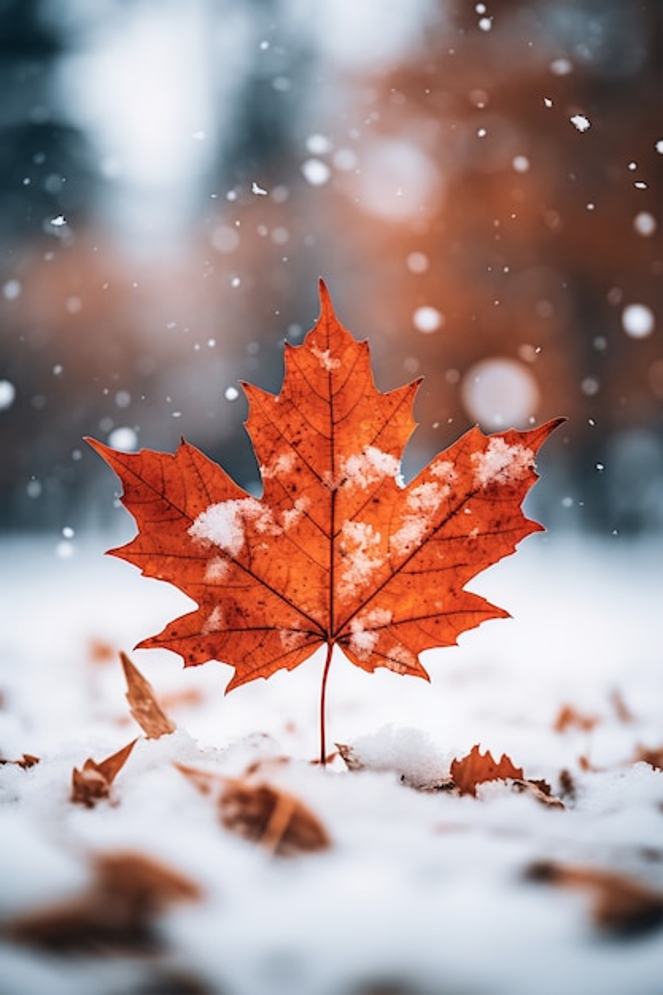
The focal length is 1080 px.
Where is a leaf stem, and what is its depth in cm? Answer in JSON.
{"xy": [323, 706], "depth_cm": 24.7}
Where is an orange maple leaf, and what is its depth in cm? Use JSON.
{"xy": [328, 525], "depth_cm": 24.9}
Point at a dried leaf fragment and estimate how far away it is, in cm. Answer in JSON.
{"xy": [108, 908], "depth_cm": 17.9}
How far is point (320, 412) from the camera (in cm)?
24.7
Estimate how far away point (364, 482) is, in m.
0.248
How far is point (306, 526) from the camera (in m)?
0.249
